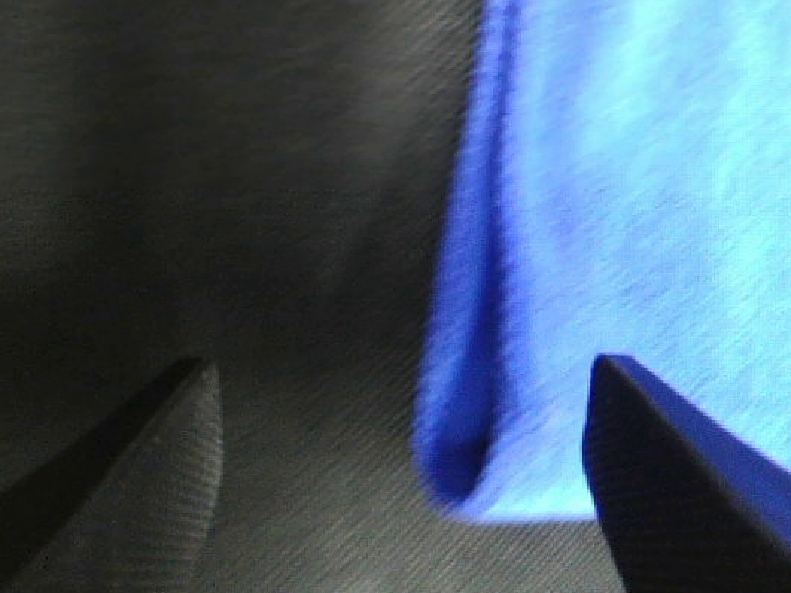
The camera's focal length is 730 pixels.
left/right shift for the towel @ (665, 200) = Right 56 mm
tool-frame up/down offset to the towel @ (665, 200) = Up 20 mm
